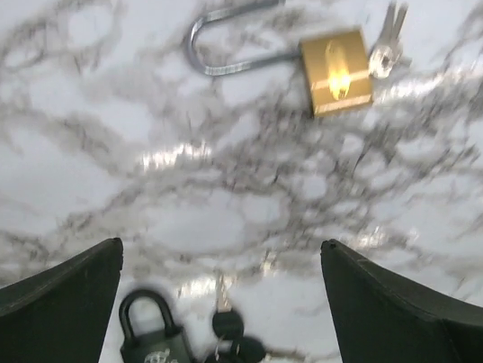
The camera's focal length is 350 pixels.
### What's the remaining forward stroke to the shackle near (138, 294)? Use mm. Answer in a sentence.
The approach-axis offset between the TCP and the shackle near (138, 294) is 43 millimeters.

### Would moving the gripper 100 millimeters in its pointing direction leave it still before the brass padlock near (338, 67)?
Yes

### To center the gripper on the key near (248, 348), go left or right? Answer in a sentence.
Horizontally, the key near (248, 348) is offset from the gripper to the right.

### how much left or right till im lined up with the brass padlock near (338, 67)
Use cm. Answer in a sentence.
The left/right displacement of the brass padlock near (338, 67) relative to the tool tip is 8 centimeters right.

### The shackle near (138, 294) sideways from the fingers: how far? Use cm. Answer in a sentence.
To line the gripper up with the shackle near (138, 294), it needs to move 7 centimeters left.

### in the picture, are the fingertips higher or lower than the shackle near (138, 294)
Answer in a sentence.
In the picture, the fingertips appear higher than the shackle near (138, 294).

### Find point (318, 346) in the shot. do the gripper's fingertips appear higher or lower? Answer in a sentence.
The gripper's fingertips are higher in the shot.

